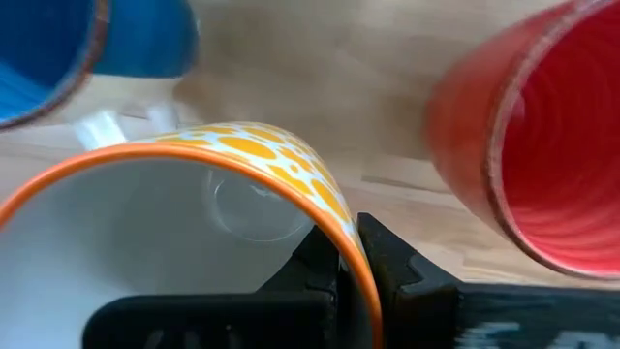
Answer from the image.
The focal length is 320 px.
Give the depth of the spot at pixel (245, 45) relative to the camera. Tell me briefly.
Close to 18.3cm.
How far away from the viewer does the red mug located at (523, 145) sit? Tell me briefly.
The red mug located at (523, 145) sits about 17.7cm away.
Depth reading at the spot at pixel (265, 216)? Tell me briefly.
About 16.1cm.
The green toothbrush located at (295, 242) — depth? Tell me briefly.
I don't see the green toothbrush anywhere in the frame.
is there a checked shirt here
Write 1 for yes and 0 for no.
0
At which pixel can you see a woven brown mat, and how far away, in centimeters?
I don't see any woven brown mat in this image.
